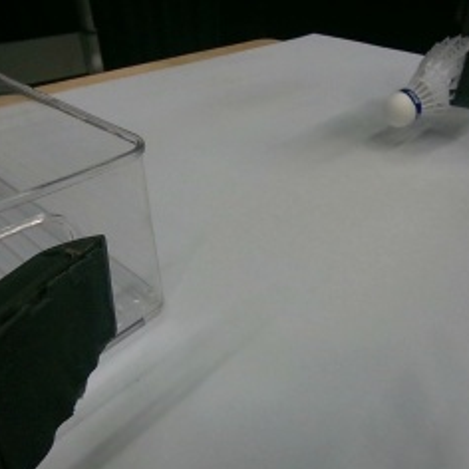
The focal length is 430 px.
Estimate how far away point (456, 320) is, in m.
0.20
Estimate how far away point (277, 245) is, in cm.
23.5
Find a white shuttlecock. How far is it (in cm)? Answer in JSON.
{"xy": [422, 98], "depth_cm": 32.5}
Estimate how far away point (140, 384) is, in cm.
16.2
